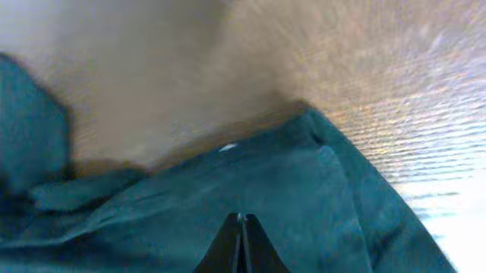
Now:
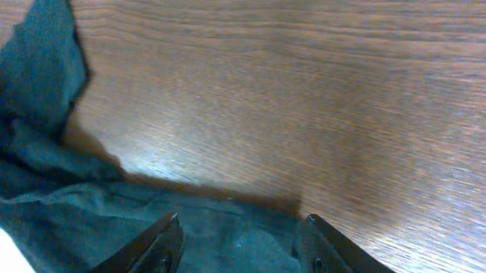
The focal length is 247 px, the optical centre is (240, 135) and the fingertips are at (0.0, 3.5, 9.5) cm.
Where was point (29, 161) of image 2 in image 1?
[62, 207]
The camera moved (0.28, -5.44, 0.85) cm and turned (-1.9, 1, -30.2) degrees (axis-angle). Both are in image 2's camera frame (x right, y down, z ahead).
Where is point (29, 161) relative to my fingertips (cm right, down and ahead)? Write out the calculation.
Match in image 1: (62, 207)
Lens distortion: small
Without the rotation = (62, 207) rotated by (1.9, -1, 30.2) degrees = (46, 98)
Disparity in y = 98 - 161 = -63 px
Pixels from centre = 98 - 135 = -37 px
Depth = (focal length · move down - pixels from centre · move ahead) / disparity = (247 · (-5.44) - (-37) · 0.85) / (-63) = (-1343.68 - (-31.45)) / (-63) = -1312.23 / (-63) = 20.8 cm
Right of the camera ≈ -18.0 cm
Down from the camera ≈ 2.2 cm
Offset = (right, down, depth) - fingertips = (-18.0, 2.2, 20.8) - (0.0, 3.5, 9.5) = (-18.0, -1.3, 11.3) cm
Would the fingertips close on that exact spot? no
